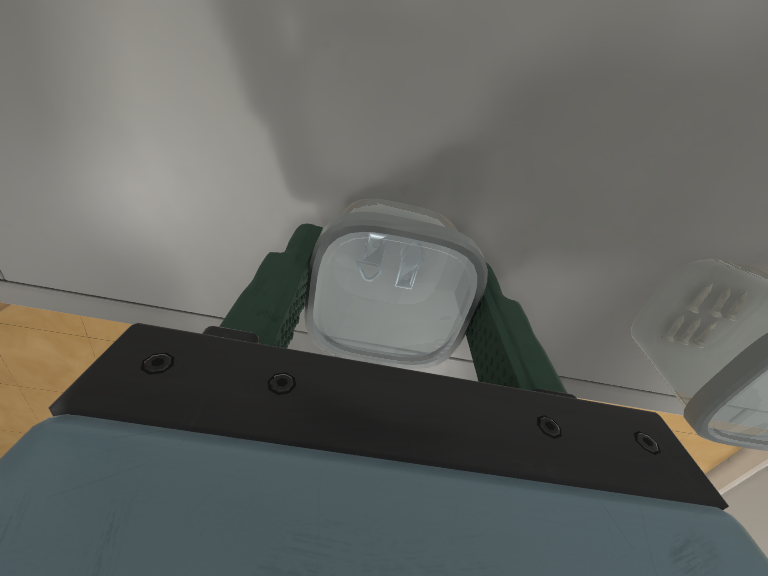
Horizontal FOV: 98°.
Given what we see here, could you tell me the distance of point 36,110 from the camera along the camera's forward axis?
0.138m

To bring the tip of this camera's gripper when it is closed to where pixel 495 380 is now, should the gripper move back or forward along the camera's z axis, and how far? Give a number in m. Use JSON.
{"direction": "back", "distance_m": 0.050}

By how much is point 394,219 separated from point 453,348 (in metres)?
0.059

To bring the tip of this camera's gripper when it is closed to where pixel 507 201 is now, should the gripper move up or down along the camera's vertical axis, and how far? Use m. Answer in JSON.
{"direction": "up", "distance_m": 0.028}

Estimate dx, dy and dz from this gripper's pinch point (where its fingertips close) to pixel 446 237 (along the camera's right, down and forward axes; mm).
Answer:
(17, -5, -42)

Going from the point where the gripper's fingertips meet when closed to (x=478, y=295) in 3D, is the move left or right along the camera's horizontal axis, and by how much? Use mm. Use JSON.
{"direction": "right", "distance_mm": 31}

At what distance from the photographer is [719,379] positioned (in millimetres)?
140

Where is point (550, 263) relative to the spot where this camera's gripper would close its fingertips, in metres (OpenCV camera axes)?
(0.083, -0.001, 0.022)

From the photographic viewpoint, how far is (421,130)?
140 mm

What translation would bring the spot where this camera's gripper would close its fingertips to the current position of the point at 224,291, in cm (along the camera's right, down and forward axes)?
(-9.3, 1.4, 3.5)

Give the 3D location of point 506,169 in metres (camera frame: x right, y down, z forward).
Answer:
(0.054, -0.053, 0.149)

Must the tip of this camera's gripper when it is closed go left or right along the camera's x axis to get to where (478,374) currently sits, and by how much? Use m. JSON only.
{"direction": "right", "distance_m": 0.029}

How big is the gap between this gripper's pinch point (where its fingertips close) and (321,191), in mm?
47

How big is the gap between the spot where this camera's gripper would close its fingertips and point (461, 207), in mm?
42

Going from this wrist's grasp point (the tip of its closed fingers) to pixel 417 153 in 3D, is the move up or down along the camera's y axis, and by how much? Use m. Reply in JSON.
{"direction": "up", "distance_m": 0.046}

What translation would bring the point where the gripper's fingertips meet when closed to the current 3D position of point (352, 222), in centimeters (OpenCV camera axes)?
(-1.4, -0.9, -4.4)

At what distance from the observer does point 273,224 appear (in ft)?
0.540

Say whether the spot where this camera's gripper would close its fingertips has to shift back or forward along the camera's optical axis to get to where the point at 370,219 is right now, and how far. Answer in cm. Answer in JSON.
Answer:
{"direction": "back", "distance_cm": 4.4}

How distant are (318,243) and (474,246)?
0.053 metres
